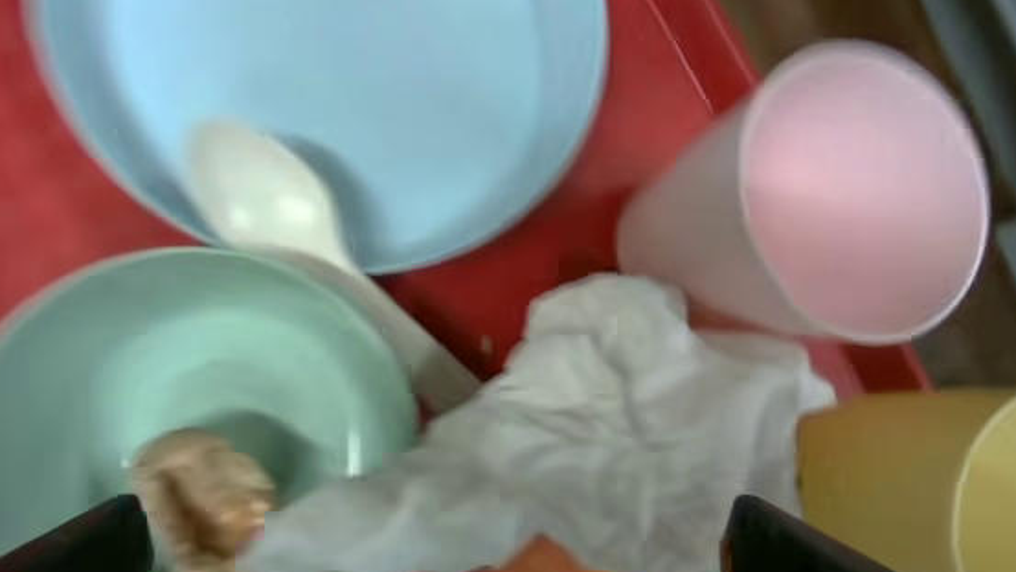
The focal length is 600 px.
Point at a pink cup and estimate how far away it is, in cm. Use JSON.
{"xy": [855, 175], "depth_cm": 15.9}
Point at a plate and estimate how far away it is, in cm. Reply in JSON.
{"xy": [403, 74], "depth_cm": 21.8}
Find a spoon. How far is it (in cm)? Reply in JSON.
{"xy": [267, 192], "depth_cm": 17.6}
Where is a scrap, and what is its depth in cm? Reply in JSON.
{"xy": [199, 506], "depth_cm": 17.3}
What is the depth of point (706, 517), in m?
0.14
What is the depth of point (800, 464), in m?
0.20
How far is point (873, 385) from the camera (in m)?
0.24
